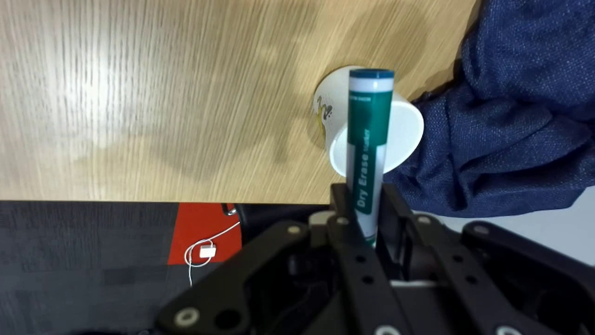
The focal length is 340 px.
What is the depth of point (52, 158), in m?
0.33
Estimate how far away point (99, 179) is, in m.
0.36
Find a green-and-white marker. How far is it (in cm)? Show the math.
Location: (367, 149)
Edges: (347, 155), (385, 158)
Size in pixels = sqrt((385 - 347)^2 + (158 - 155)^2) = 38 px
Physical size ≈ 1.6 cm
Depth = focal length * physical size / size in pixels = 340 * 1.6 / 38 = 14.3 cm
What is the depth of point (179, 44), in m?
0.29
